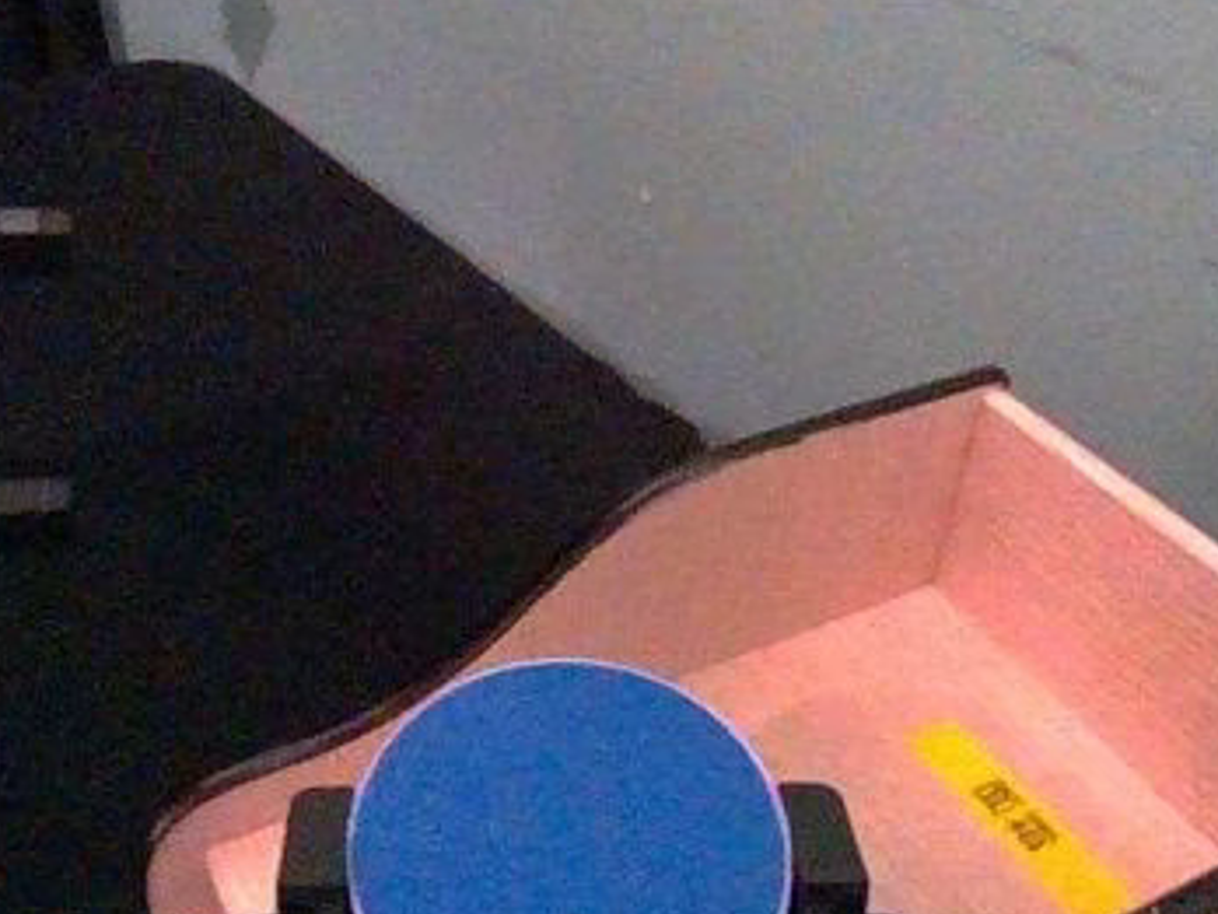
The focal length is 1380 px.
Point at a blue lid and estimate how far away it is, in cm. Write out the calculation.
Position in the image: (568, 842)
Edges: (351, 859), (789, 859)
Apparent span = 789 − 351 = 438 px
Real span ≈ 4.6 cm
Depth = focal length × real span ÷ apparent span = 1380 × 4.6 ÷ 438 = 14.5 cm
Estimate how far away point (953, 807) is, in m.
0.27
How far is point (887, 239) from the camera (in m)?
0.40
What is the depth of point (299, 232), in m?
0.63
